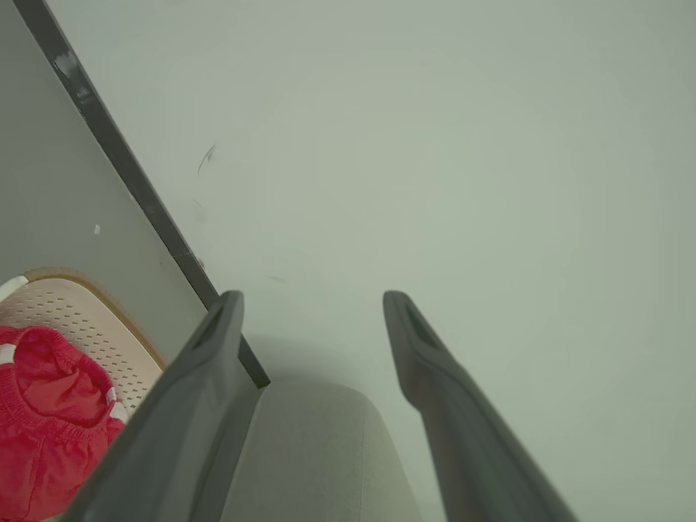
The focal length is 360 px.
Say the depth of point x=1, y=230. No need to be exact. 396 millimeters
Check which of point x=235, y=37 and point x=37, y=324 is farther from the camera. Point x=235, y=37
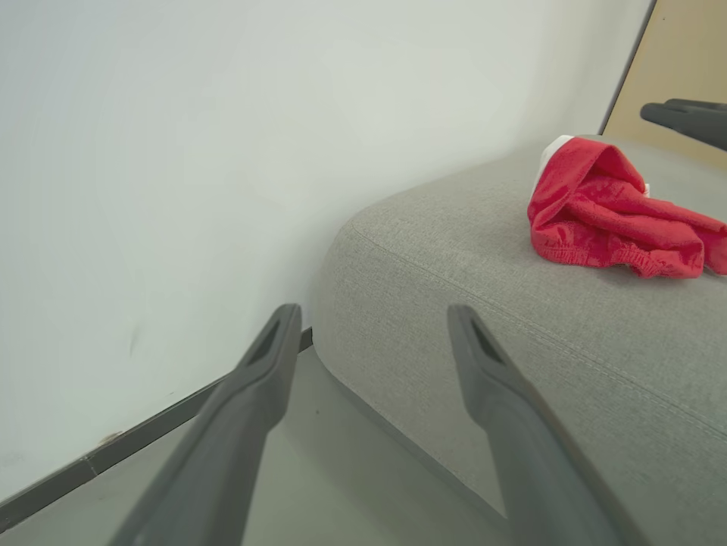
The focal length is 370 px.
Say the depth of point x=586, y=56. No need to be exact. 1008 millimeters
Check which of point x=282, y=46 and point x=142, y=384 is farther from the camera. Point x=142, y=384
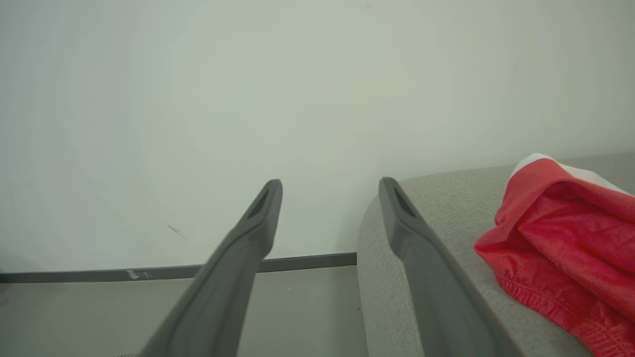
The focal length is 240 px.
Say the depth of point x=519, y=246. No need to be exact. 186 millimeters
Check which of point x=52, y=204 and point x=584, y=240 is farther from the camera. Point x=52, y=204
